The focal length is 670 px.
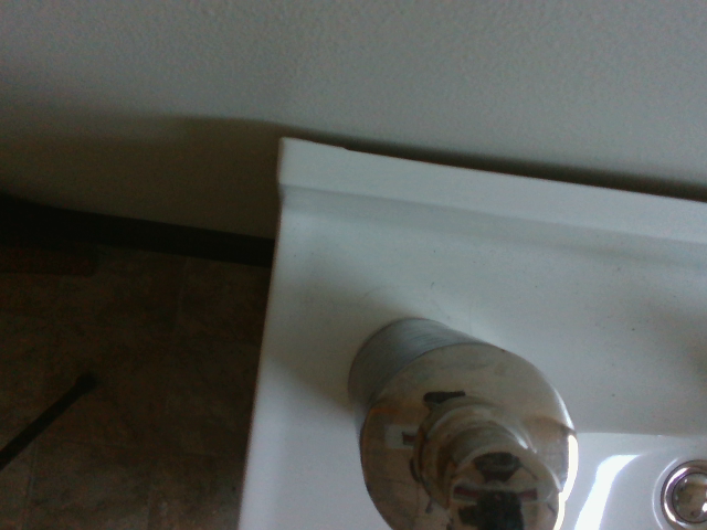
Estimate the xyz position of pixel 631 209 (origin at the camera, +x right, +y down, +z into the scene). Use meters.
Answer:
(0.122, -0.022, 0.298)

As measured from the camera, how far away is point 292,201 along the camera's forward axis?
0.33 meters

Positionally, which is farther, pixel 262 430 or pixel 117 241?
pixel 117 241

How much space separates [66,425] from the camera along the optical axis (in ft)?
3.85

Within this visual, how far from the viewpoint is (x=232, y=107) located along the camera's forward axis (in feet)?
0.92

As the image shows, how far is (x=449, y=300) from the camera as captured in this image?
0.35 m

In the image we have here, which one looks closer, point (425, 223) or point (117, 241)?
point (425, 223)

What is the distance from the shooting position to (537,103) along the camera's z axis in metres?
0.23

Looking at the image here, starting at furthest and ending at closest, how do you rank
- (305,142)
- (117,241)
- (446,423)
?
1. (117,241)
2. (305,142)
3. (446,423)

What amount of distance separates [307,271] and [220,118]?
3.53 inches

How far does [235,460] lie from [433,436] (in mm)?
1088

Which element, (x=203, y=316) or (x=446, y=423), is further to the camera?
(x=203, y=316)

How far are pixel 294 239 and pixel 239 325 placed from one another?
86.9 centimetres

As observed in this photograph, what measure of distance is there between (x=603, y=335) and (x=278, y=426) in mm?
176

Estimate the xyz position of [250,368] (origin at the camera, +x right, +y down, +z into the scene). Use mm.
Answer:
(-185, 194, 1186)

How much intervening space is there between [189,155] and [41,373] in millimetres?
936

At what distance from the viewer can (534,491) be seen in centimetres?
14.6

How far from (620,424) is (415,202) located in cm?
17.0

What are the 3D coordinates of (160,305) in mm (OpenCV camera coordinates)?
(-342, 82, 1184)

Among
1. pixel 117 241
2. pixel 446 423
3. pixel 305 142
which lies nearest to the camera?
pixel 446 423

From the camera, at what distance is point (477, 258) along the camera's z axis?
0.35 m

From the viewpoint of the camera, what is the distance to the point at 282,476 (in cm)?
34.5

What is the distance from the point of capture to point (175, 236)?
3.818ft
